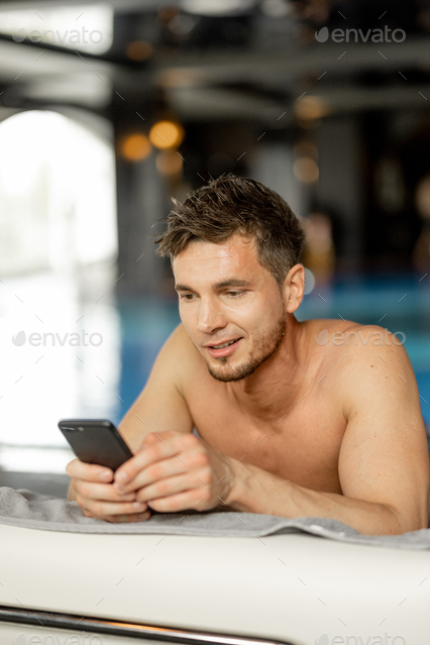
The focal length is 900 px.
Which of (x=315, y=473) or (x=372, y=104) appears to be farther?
(x=372, y=104)

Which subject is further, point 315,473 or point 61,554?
point 315,473

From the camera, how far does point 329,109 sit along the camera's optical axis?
19.4m

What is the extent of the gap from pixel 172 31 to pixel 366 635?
1145cm

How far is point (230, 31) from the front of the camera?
39.7 feet

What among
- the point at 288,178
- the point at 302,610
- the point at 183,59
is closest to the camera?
the point at 302,610

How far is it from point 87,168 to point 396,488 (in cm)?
1617

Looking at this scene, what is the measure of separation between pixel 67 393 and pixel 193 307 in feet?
15.7

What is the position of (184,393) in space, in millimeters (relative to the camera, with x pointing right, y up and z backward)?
(-69, -158, -2012)

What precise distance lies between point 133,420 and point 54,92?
1469 centimetres

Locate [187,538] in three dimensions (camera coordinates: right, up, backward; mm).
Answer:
(-40, -312, -1298)

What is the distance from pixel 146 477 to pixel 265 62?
42.0 feet

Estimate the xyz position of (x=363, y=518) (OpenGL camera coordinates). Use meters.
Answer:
(0.24, -0.31, -1.42)

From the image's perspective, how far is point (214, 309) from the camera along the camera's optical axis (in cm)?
161

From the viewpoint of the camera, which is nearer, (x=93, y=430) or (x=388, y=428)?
(x=93, y=430)

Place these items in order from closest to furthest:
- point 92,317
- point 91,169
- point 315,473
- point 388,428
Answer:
point 388,428, point 315,473, point 92,317, point 91,169

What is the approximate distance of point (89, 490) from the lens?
4.63 feet

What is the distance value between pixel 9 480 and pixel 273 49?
1080 centimetres

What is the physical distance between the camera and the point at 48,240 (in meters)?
17.0

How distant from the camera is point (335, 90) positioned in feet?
57.6

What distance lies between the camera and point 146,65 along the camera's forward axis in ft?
46.8

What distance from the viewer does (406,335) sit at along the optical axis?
29.2 ft

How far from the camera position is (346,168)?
2056 cm
